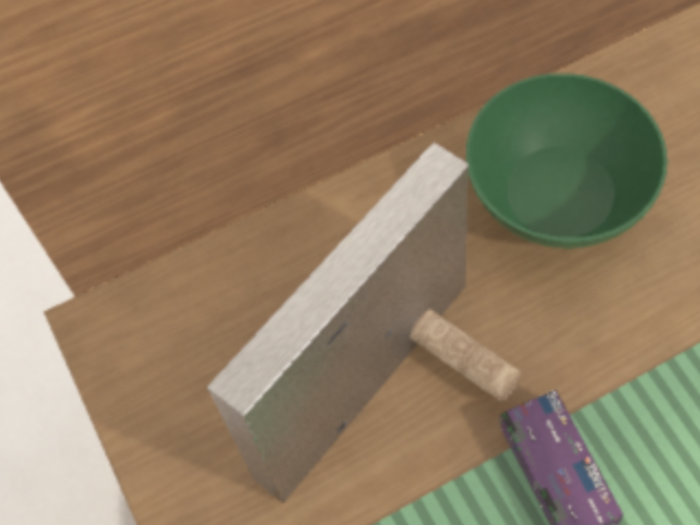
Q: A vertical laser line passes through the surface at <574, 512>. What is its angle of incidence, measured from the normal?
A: 0 degrees
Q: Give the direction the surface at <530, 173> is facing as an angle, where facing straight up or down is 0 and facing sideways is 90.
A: 0 degrees
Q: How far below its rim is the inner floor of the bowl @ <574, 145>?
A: 45 millimeters
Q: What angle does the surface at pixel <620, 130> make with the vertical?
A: 31 degrees
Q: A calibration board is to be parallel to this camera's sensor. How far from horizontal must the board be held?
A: 29 degrees
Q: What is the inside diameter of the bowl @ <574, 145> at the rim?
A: 123 millimeters
